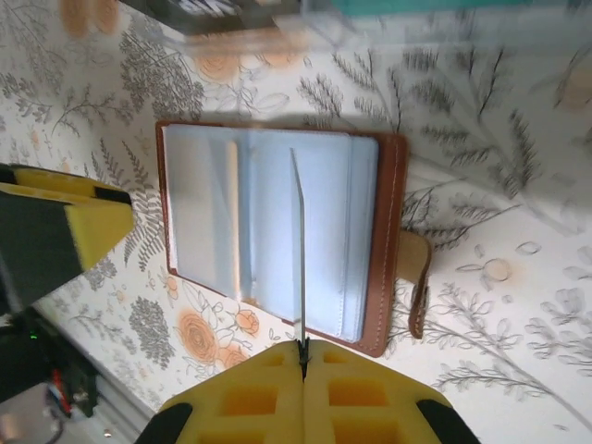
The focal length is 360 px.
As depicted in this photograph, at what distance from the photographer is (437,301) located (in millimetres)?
153

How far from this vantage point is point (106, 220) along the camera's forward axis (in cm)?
18.6

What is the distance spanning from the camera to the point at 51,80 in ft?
0.974

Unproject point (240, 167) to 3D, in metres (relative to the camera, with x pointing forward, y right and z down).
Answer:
(0.185, -0.029, -0.027)

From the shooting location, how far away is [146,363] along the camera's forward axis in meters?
0.312

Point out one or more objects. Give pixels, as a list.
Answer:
- edge-on card (302,250)

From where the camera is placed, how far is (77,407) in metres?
0.416

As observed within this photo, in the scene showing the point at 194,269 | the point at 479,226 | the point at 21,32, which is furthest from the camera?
the point at 21,32

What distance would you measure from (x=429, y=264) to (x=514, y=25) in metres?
0.091

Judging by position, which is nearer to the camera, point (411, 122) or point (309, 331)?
point (411, 122)

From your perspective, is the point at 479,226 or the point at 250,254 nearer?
the point at 479,226

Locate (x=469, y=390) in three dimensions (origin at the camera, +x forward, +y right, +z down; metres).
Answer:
(0.154, 0.074, 0.073)

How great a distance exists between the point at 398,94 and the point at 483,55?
0.032 m

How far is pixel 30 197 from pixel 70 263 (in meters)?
0.035

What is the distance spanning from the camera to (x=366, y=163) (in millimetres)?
146

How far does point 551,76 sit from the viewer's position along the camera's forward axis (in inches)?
4.54

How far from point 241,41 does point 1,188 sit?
0.444 feet

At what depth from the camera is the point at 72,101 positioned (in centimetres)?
28.5
